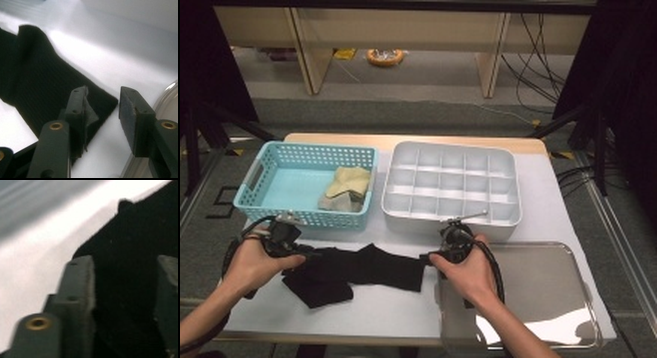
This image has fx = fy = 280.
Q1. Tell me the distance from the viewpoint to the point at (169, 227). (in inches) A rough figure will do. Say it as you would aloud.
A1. Six inches

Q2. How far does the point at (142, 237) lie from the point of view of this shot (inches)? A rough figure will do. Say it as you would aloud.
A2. Five inches

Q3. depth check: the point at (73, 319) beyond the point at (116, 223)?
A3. No

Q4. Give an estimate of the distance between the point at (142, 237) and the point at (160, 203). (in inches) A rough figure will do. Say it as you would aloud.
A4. One inch

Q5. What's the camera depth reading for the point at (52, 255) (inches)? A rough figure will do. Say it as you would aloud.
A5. Six inches

